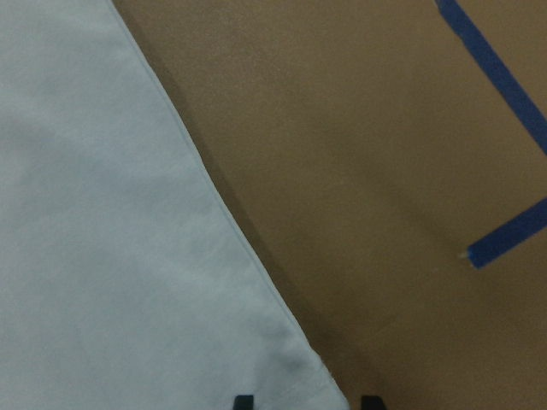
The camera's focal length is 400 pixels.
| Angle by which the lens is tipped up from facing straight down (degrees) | 9 |
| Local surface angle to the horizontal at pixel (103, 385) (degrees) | 1 |
